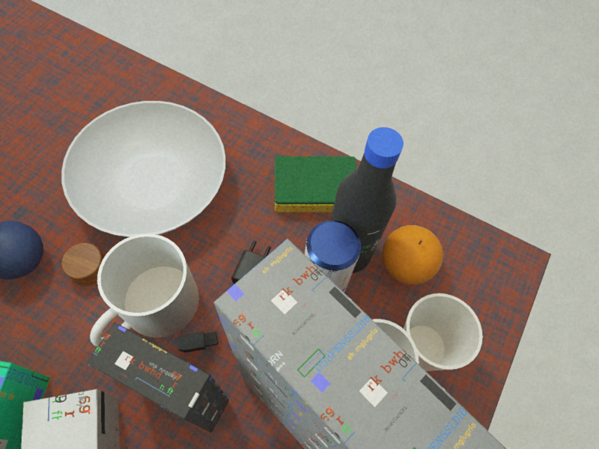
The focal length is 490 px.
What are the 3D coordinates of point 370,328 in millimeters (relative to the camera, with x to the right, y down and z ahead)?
(40, 58, 275)

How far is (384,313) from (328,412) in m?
0.334

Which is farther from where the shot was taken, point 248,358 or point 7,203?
point 7,203

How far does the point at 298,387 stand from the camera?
0.849 feet

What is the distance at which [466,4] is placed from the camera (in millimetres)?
1906

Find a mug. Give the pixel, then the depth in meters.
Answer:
(146, 287), 0.574 meters

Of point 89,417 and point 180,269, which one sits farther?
point 180,269

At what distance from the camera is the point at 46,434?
1.445ft

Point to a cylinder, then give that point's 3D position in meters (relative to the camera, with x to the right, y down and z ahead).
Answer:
(82, 263), at (-0.247, 0.045, 0.558)

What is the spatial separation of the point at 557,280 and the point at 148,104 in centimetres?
126.1

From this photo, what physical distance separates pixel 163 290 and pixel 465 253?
1.226 ft

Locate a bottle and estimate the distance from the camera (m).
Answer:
[370, 192], 0.446 m

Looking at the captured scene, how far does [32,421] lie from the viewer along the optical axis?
0.444m

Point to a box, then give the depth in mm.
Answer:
(160, 376), 370 mm

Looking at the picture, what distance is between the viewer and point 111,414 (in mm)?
492

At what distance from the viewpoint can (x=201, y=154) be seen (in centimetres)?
64.5

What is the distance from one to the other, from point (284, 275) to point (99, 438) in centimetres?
29.0

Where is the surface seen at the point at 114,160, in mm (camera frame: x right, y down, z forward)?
(-244, -84, 643)

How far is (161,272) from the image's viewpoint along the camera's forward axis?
1.913 feet

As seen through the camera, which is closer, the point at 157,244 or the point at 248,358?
the point at 248,358

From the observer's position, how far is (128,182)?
0.635 metres
